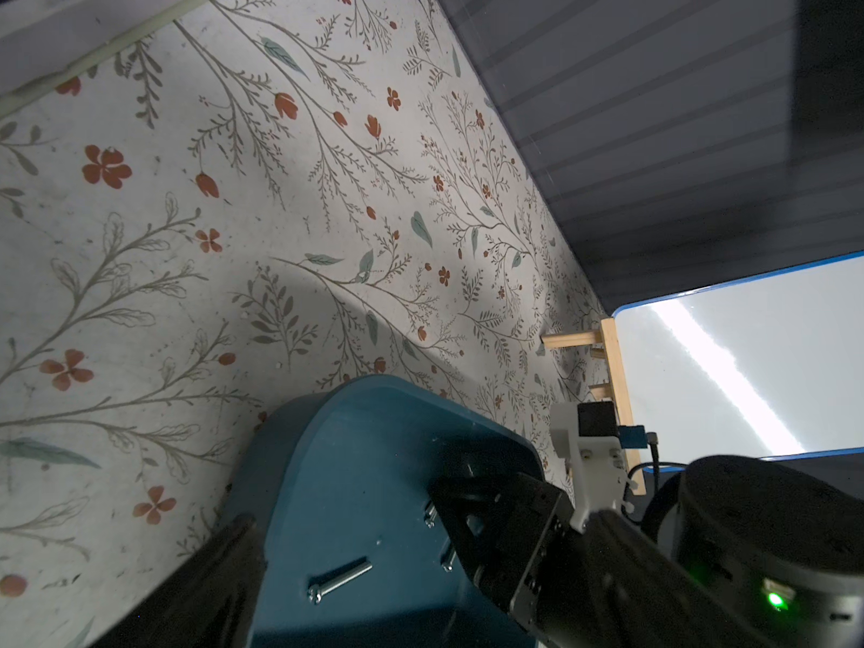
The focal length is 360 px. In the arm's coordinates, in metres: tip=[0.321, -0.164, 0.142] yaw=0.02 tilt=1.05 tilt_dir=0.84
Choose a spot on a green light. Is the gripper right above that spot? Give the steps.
Green light: pixel (774, 601)
Spot straight below the gripper: (223, 475)
Gap right in the picture ≈ 0.093 m
Gap up in the picture ≈ -0.028 m
Picture right, in the arm's axes = (cos(yaw), sin(yaw)) = (cos(0.02), sin(0.02)) = (1.000, 0.020)
Picture up, in the arm's axes = (-sin(yaw), cos(yaw)) = (-0.020, 1.000)
Move = gap right * picture right + gap up * picture up = 0.093 * (1.000, 0.020) + (-0.028) * (-0.020, 1.000) = (0.094, -0.026) m
Target = tip + move = (0.321, -0.164) + (0.094, -0.026) = (0.415, -0.190) m
Distance to move = sqrt(0.094^2 + (-0.026)^2) = 0.098 m
Lined up (within 0.02 m)? 0.098 >= 0.02, so no
